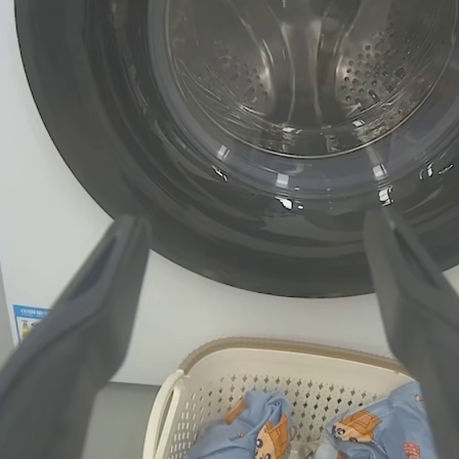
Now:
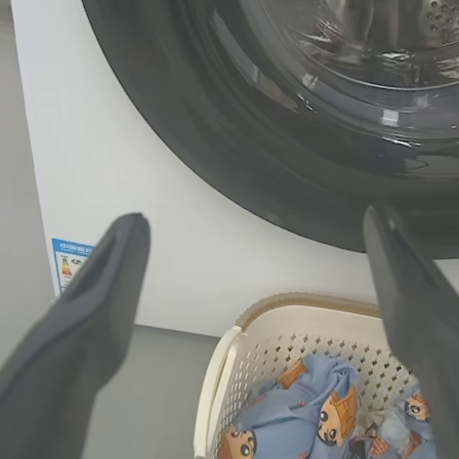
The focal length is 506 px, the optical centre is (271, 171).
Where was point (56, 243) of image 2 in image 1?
[17, 308]
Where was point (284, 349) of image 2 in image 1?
[226, 390]
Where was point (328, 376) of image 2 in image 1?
[264, 409]
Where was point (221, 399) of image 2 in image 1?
[167, 435]
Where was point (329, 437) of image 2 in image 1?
out of view
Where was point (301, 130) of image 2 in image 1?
[222, 191]
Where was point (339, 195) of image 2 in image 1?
[258, 244]
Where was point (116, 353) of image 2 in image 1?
on the gripper
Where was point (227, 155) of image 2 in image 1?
[161, 216]
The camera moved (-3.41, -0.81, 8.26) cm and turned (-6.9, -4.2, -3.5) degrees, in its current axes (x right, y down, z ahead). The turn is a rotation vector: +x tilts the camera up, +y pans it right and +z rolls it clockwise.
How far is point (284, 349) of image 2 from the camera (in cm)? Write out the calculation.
Match in image 1: (226, 390)
Lens distortion: small
Corrected for the turn = (226, 390) rotated by (6.9, 4.2, 3.5) degrees = (254, 318)
Disparity in y = 318 - 349 = -31 px
Pixels from centre = 318 - 171 = 147 px
Depth = (focal length * move down - pixels from centre * move ahead) / disparity = (506 * (-0.81) - 147 * 8.26) / (-31) = (-409.86 - 1214.22) / (-31) = -1624.08 / (-31) = 52.4 cm
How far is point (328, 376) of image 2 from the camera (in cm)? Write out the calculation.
Match in image 1: (264, 409)
Lens distortion: small
Corrected for the turn = (264, 409) rotated by (6.9, 4.2, 3.5) degrees = (289, 339)
Disparity in x = 289 - 328 = -39 px
Pixels from centre = 289 - 271 = 18 px
Depth = (focal length * move right - pixels from centre * move ahead) / disparity = (506 * (-3.41) - 18 * 8.26) / (-39) = (-1725.46 - 148.68) / (-39) = -1874.14 / (-39) = 48.1 cm
